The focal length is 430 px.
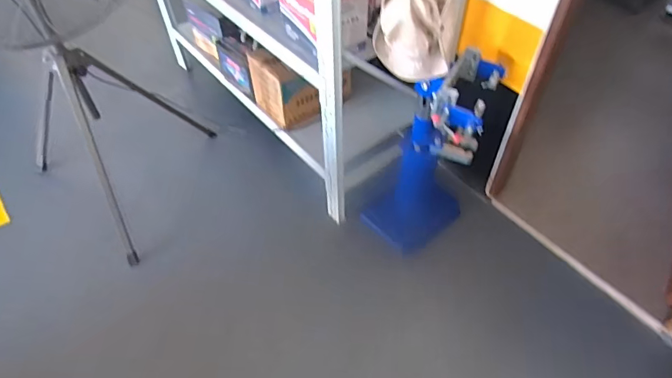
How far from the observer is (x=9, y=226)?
2.063 meters

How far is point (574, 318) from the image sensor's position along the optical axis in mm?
1619

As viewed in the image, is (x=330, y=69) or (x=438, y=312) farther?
(x=438, y=312)

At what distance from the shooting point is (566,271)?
1.699 m

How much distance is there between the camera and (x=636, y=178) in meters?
1.831

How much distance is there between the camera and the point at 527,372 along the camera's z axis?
161.3cm

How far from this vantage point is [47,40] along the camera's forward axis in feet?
5.080

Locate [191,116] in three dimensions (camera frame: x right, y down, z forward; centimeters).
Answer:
(-70.3, -36.4, 224.2)

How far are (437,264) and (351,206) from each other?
1.443 ft

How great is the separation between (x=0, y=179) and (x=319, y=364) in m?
1.659

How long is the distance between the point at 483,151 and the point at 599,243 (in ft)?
2.505

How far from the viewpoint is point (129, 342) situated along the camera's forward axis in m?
1.842

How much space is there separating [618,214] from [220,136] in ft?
6.516

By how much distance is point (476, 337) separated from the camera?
171.2cm

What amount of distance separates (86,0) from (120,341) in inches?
49.85

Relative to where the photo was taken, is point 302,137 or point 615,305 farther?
point 302,137

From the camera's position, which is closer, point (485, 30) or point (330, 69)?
point (330, 69)

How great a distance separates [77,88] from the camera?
165.4 centimetres

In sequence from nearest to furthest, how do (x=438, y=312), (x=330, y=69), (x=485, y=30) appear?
(x=330, y=69) < (x=485, y=30) < (x=438, y=312)

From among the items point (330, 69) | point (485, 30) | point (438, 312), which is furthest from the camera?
point (438, 312)

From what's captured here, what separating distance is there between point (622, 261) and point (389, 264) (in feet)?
3.526

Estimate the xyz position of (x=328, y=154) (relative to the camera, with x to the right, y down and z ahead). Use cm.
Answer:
(-2.3, -12.9, 163.7)

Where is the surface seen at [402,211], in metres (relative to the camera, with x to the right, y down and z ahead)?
(0.272, 0.088, 1.719)
